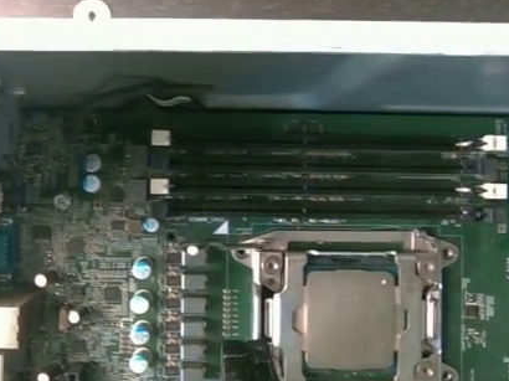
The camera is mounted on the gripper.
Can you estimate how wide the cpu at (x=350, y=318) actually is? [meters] Roughly 0.04 m.
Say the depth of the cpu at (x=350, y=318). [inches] Roughly 8 in.
